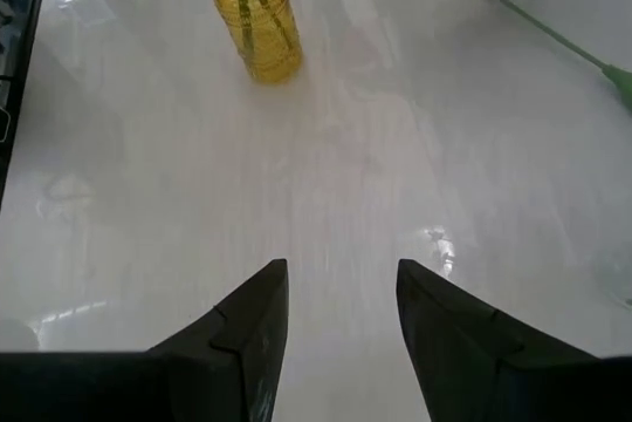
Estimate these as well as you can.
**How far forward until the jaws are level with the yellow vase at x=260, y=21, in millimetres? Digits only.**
274

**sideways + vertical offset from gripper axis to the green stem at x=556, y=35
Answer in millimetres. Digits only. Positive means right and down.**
213, -87

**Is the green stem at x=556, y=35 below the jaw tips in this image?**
no

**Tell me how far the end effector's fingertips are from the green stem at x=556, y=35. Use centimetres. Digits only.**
36.0

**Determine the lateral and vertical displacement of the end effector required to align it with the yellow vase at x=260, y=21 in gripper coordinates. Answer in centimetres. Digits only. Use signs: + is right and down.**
-5.3, -9.7

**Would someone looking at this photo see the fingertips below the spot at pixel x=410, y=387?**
no

